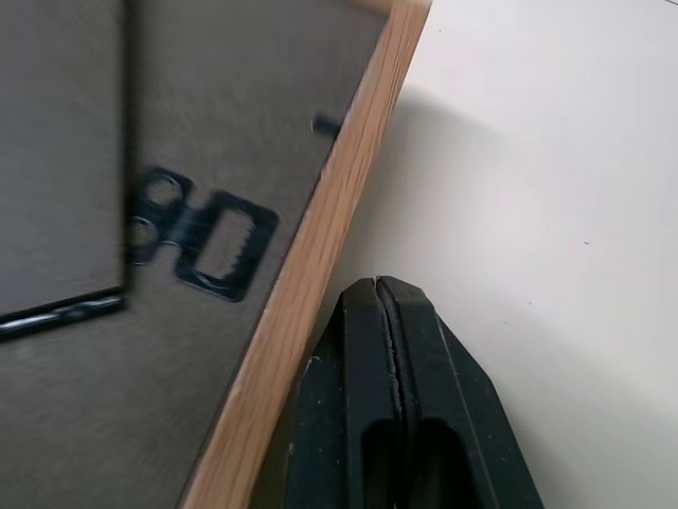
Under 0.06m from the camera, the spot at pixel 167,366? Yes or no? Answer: No.
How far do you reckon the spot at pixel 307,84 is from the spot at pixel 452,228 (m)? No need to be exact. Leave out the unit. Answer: 0.06
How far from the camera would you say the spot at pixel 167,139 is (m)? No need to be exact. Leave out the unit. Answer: 0.10
